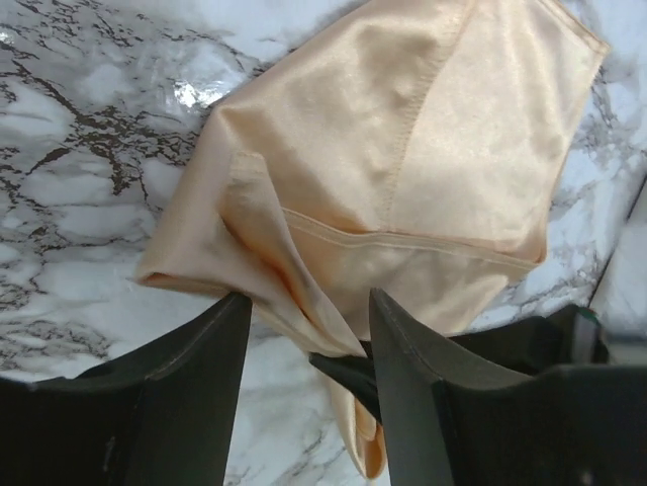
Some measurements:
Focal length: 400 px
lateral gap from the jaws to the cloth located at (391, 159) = 4.2 centimeters right.
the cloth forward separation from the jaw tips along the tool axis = 9.3 centimeters.
